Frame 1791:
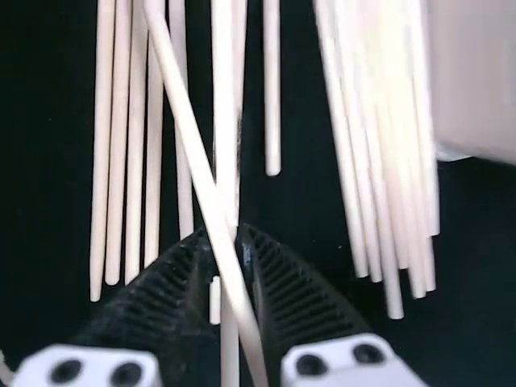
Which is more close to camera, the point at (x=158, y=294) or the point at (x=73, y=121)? point at (x=158, y=294)
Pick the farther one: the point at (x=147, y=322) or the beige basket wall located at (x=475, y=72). beige basket wall located at (x=475, y=72)
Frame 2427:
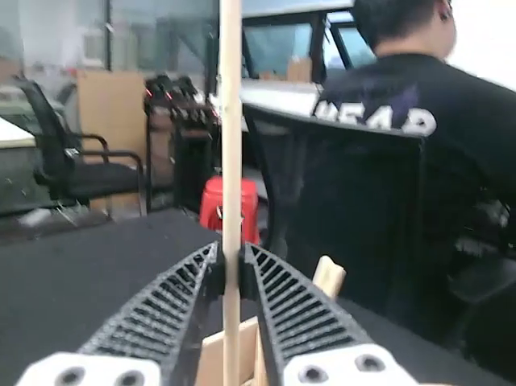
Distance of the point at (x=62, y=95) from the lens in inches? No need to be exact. 84
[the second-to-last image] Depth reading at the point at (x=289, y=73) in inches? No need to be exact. 6
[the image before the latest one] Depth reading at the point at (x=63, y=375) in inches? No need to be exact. 3
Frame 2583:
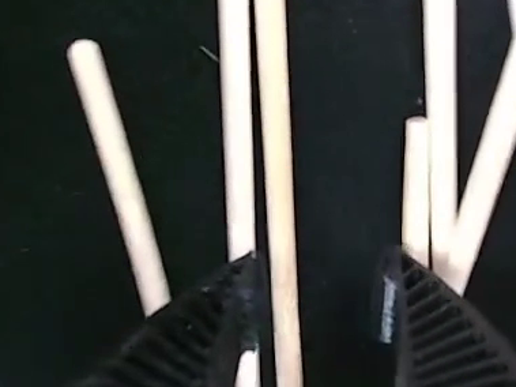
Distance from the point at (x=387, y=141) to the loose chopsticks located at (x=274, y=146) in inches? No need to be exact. 1
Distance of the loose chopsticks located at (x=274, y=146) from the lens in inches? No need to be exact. 5
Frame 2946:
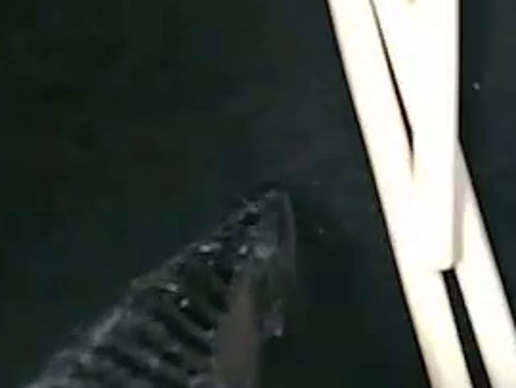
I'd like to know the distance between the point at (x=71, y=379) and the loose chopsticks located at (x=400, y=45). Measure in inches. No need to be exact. 2
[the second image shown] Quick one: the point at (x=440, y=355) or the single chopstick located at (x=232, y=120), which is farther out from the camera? point at (x=440, y=355)
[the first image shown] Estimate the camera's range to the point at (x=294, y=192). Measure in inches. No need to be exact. 6
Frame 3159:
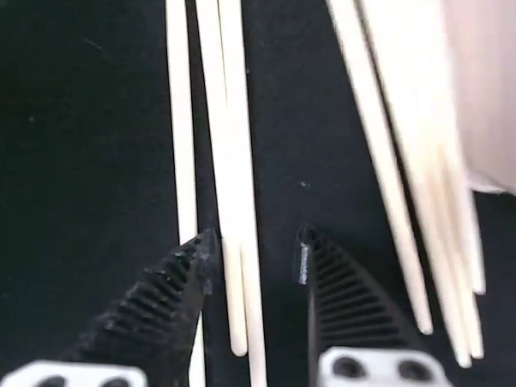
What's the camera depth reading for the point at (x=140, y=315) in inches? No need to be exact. 4
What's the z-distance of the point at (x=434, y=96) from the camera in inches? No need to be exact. 5
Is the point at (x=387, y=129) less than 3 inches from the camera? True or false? False.
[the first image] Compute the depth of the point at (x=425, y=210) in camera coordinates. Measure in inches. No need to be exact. 7
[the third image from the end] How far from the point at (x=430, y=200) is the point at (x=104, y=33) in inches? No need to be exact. 3
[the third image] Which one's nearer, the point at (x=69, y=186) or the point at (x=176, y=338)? point at (x=176, y=338)
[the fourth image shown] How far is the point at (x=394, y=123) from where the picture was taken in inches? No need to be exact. 5
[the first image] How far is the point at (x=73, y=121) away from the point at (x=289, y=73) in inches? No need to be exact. 3
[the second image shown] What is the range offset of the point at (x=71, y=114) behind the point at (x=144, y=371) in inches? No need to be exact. 79
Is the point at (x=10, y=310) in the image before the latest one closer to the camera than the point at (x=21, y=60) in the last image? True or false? False.
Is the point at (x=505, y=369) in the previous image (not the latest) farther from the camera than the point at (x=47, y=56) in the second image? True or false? False.
